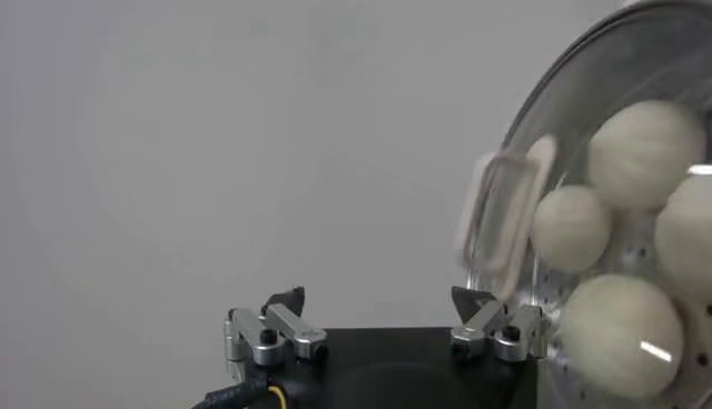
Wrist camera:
The cover handle at x=503, y=215 sits 0.376 metres from the camera.
The point at x=434, y=235 is at a depth of 0.574 metres.
The 3D distance between the point at x=158, y=143 and the cover handle at x=503, y=215 comes to 0.498 metres.
The point at x=235, y=230 appears at a camera distance of 0.565 metres.
The distance from the camera to the point at x=194, y=341 is 0.580 metres.
The estimated depth of the point at x=264, y=165 from the camera is 0.558 metres.
